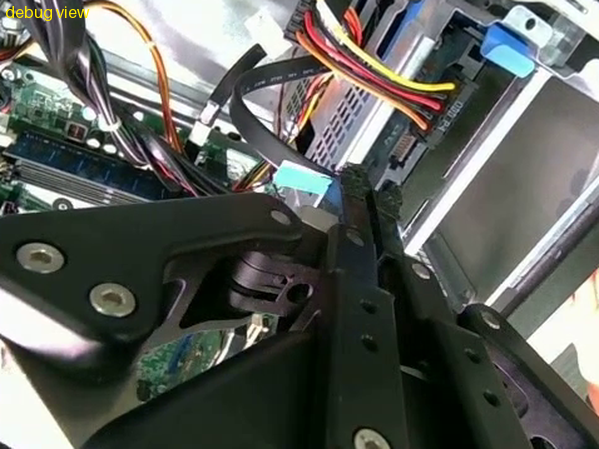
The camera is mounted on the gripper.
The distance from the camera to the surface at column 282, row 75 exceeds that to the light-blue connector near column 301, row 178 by 2.7 centimetres.
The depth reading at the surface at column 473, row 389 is 8.0 centimetres.
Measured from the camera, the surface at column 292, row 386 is 7.6 centimetres away.
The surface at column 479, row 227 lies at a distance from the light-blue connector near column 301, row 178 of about 13.6 centimetres.
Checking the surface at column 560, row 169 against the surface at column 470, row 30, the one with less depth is the surface at column 470, row 30.
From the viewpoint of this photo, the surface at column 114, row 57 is 28.8 centimetres away.
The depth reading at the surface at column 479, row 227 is 25.6 centimetres.
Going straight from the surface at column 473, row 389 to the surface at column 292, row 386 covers 3.0 centimetres.
